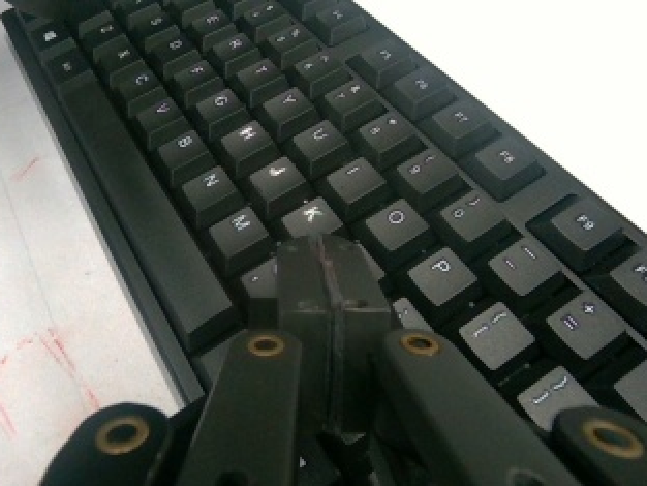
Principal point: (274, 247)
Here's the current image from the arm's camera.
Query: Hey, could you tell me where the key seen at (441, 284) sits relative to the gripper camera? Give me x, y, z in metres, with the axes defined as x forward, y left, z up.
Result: 0.116, -0.043, -0.010
